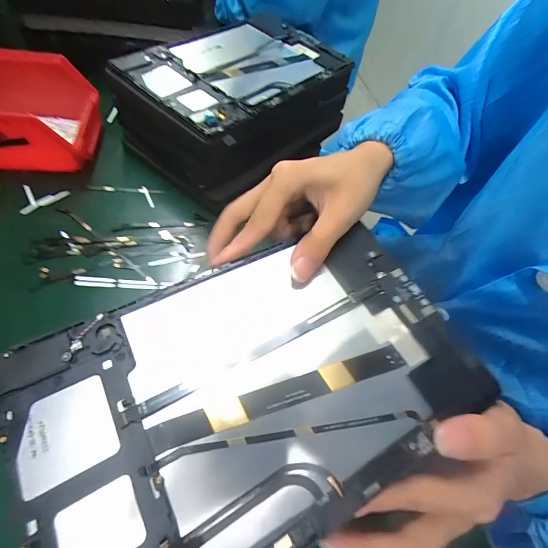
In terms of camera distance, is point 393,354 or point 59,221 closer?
point 393,354

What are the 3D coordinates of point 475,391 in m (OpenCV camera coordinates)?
(0.114, 0.067, 0.183)

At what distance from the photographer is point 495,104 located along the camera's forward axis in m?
0.284

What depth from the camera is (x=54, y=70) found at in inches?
12.93

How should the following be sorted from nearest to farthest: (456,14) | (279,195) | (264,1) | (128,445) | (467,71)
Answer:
1. (128,445)
2. (279,195)
3. (467,71)
4. (264,1)
5. (456,14)

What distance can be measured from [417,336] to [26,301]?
30.3 cm

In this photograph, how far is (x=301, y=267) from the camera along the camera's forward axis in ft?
0.674

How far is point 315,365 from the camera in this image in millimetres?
184

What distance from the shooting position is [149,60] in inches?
12.95

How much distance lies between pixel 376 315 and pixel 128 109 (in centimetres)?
33.0

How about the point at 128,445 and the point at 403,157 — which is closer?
the point at 128,445

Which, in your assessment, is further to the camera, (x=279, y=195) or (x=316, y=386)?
(x=279, y=195)

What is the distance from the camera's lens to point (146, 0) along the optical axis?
0.362 m

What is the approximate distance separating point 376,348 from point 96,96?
0.389m

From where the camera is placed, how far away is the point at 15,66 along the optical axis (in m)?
0.318

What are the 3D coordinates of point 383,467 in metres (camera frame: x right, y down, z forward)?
(0.054, 0.096, 0.159)

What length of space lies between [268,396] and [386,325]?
0.280 ft

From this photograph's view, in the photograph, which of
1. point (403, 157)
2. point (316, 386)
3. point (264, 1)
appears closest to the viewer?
point (316, 386)

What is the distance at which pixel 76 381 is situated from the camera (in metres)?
0.168

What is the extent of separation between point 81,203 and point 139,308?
0.647 ft

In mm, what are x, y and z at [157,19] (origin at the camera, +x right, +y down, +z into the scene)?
(-141, -308, 390)

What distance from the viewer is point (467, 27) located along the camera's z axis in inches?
33.19

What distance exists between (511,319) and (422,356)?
0.138 metres
